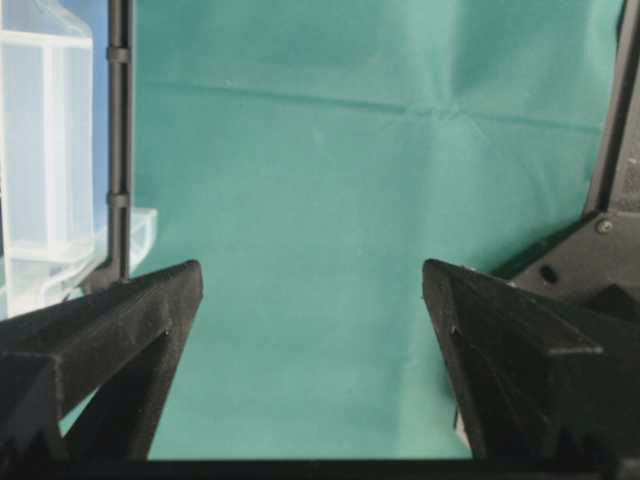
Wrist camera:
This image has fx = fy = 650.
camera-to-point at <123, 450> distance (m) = 0.119
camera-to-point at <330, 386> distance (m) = 0.415
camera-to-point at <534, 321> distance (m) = 0.106
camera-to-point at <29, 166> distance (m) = 0.210
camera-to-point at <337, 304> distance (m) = 0.399
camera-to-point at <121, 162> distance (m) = 0.273
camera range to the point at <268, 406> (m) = 0.420
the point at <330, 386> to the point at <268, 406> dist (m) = 0.043
